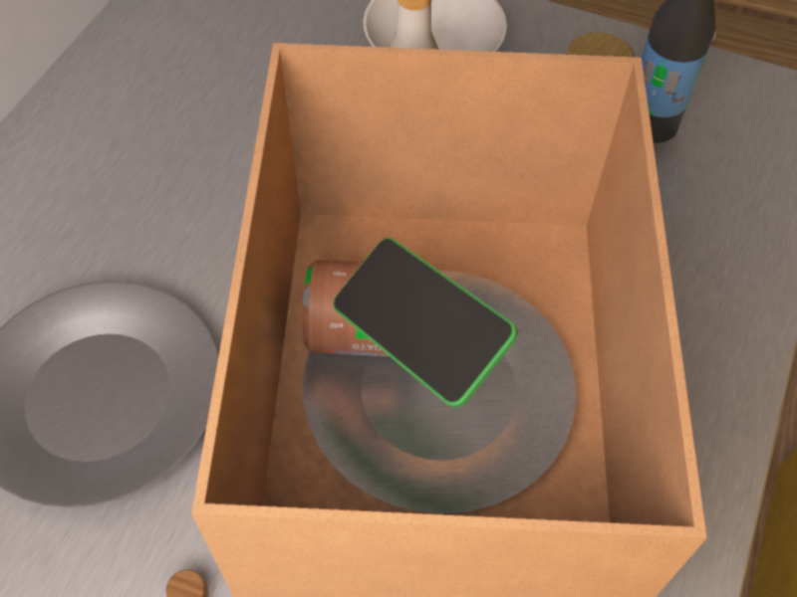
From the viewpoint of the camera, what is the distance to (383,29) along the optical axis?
1073mm

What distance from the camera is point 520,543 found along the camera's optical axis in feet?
1.855

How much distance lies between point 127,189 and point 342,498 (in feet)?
1.334

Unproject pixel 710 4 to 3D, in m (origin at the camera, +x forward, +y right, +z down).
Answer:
(0.871, 0.291, -0.274)

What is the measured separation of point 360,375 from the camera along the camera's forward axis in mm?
838

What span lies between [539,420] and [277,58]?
375mm

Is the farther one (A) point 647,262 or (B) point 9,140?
(B) point 9,140

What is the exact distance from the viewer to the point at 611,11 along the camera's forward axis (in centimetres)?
209.4

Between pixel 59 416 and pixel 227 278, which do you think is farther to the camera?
pixel 227 278

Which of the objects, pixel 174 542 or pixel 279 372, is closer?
pixel 174 542

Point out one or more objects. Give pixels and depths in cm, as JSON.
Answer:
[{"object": "plate", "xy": [101, 392], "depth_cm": 83.1}]

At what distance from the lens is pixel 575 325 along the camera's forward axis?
874 millimetres

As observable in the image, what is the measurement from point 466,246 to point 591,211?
0.126m

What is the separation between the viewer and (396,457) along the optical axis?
0.793 meters

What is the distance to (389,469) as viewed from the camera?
78.3 cm

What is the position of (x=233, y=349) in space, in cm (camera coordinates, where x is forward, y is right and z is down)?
(62.1, -10.9, 3.4)

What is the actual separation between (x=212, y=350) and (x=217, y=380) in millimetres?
245

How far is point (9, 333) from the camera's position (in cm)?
84.5
